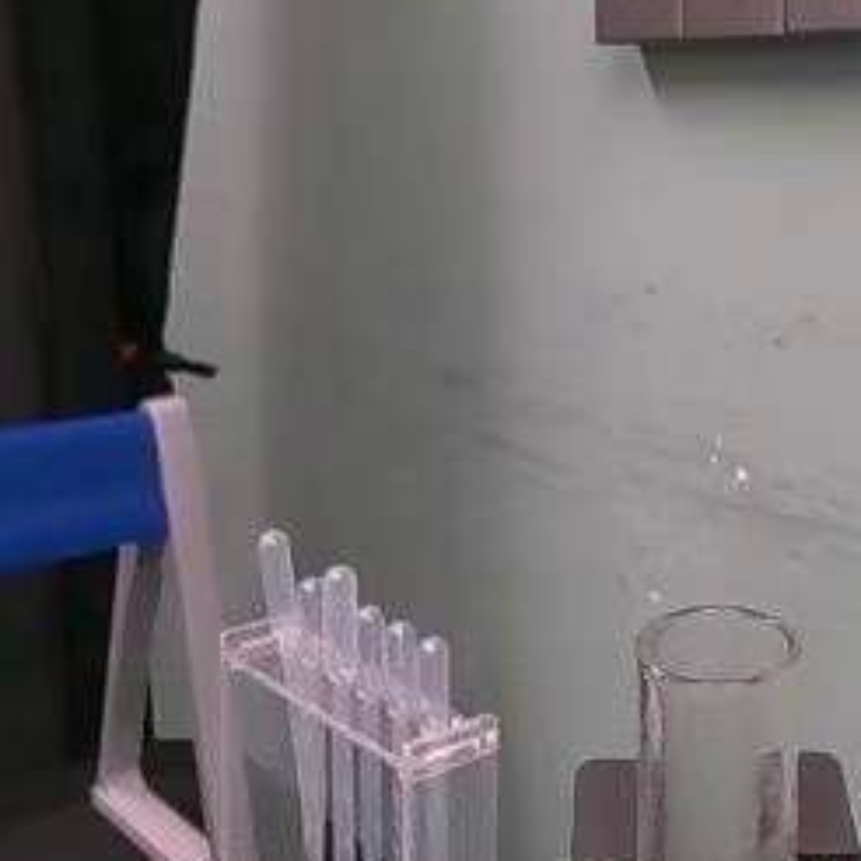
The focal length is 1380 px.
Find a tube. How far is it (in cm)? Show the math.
Pixel: (719, 757)
Edge pixels: (638, 843), (792, 843)
Size in the image = 792 - 638 = 154 px
True size: about 1.6 cm
Depth = focal length * true size / size in the image = 1380 * 1.6 / 154 = 14.3 cm
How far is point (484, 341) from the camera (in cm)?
114.1
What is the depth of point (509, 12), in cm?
108.0
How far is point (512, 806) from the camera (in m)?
1.165
